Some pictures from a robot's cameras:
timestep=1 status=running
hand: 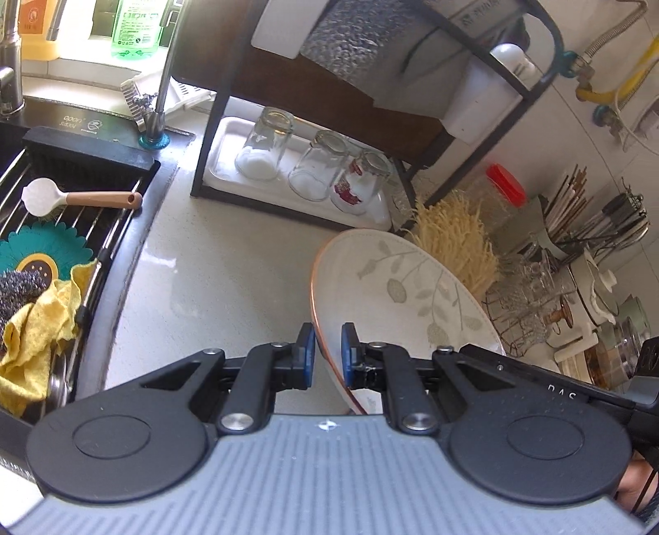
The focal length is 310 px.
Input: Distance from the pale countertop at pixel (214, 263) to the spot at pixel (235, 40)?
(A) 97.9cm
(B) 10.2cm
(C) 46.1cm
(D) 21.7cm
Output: D
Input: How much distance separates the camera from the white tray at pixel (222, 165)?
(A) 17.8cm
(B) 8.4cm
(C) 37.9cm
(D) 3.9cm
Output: C
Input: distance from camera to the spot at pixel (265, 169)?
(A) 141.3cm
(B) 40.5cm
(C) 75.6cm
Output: B
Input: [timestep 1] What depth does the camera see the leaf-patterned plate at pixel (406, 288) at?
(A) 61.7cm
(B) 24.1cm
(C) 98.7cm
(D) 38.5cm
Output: B
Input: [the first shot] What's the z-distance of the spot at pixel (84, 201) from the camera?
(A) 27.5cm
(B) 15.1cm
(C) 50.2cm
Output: A
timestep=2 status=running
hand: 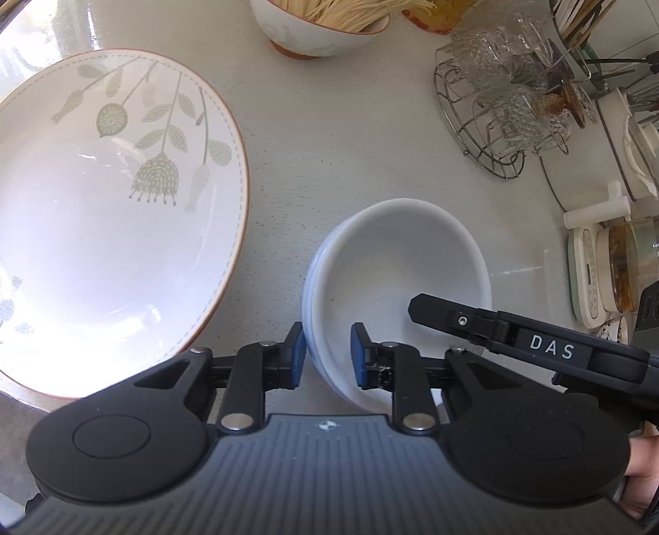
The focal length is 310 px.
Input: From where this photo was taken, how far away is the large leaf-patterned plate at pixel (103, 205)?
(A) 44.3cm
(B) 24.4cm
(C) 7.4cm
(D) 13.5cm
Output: D
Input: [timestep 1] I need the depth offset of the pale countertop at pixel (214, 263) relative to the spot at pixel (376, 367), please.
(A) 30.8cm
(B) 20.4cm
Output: B
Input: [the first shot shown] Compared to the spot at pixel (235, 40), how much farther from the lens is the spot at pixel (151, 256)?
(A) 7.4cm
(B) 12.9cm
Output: A
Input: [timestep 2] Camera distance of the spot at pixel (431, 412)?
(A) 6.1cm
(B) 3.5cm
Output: A
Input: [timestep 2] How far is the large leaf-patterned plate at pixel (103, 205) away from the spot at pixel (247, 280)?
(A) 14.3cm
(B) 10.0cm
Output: B
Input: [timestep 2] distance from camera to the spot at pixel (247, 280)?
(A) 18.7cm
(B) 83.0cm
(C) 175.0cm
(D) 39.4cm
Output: A
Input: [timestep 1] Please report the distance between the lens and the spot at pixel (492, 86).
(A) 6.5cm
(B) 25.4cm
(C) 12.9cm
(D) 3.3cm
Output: B
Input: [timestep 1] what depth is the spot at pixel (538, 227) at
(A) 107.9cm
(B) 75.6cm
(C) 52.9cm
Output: C
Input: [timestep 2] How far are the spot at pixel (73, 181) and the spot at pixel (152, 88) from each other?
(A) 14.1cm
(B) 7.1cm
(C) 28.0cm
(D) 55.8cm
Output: B
